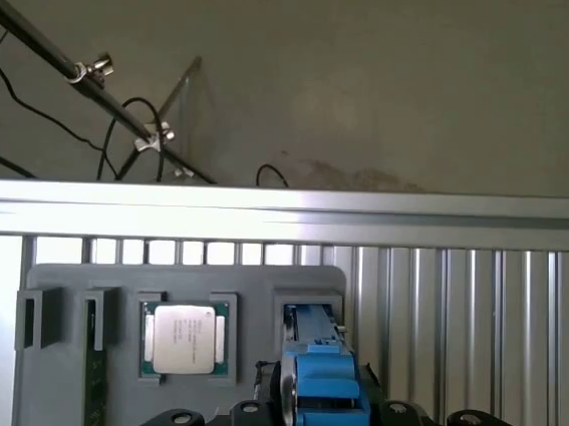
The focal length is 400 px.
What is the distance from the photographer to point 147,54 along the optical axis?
1148 millimetres

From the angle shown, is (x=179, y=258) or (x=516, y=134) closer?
(x=179, y=258)

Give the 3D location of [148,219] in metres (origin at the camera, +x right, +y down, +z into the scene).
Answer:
(-0.092, 0.004, 0.265)

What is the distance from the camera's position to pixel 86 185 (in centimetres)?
26.5

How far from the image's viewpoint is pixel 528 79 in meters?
1.211

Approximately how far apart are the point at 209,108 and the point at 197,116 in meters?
0.042

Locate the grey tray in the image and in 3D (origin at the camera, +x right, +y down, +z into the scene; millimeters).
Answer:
[262,282], at (-15, 46, 260)

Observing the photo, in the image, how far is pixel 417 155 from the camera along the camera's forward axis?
1.167m

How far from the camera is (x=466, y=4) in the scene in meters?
1.232

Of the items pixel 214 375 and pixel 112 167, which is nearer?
pixel 214 375

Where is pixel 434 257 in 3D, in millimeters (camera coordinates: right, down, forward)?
(104, 31, 275)

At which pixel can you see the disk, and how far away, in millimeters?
(328, 387), 100 millimeters

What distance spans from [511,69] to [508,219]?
1.162m

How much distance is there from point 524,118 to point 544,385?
114.5 centimetres

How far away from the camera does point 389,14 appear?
1.212 meters

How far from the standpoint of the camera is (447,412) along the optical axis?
0.870 feet

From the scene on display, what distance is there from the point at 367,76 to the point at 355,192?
1.008 metres

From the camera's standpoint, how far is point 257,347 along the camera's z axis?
25.5cm

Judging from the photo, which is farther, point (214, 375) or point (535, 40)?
point (535, 40)
